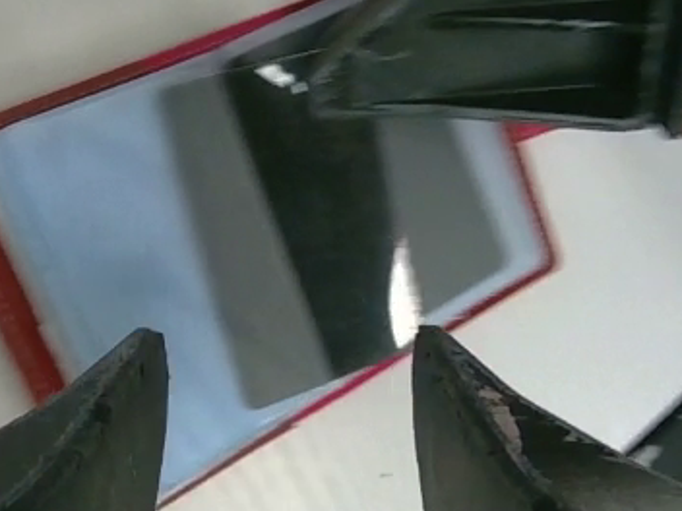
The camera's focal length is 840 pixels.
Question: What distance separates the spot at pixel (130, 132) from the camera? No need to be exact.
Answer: 20 centimetres

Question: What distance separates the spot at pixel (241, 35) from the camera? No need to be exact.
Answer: 21 centimetres

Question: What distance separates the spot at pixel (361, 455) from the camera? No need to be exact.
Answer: 24 centimetres

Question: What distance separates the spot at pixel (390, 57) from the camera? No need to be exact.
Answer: 20 centimetres

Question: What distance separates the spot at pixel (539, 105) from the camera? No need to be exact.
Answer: 20 centimetres

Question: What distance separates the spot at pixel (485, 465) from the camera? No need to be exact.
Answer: 9 centimetres

